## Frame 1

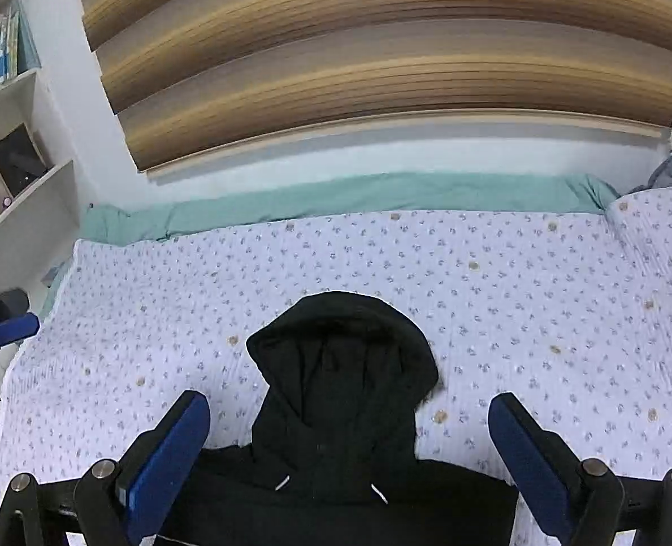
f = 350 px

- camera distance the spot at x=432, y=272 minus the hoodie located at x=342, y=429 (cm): 18
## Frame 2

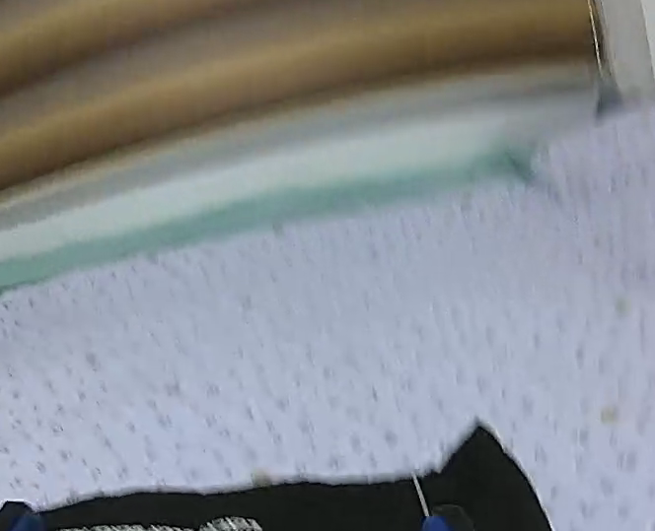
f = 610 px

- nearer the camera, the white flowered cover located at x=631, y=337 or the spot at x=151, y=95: white flowered cover located at x=631, y=337
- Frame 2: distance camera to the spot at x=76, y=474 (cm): 61
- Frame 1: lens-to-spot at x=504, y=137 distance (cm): 67
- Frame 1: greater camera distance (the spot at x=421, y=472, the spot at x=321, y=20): spot at x=321, y=20
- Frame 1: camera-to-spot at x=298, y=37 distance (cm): 55
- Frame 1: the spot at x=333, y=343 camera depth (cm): 55
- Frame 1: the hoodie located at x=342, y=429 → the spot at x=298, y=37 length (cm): 69
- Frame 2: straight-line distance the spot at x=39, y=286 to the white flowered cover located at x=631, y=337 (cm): 108
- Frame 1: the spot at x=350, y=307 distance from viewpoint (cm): 48
